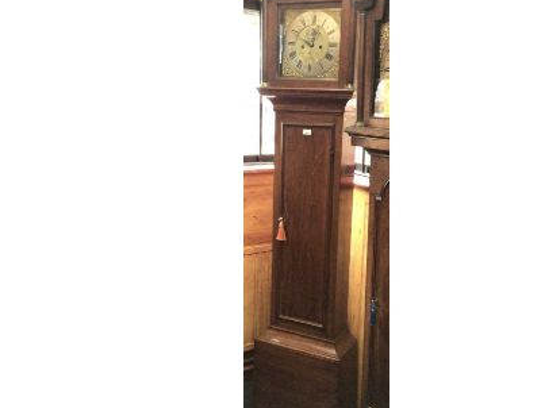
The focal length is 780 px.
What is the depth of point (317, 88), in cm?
337.7
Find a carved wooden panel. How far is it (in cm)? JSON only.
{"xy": [304, 222], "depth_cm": 353.3}
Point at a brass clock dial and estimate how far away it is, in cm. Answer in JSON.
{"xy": [311, 43], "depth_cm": 339.0}
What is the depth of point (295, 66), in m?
3.452
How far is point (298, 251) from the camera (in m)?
3.590
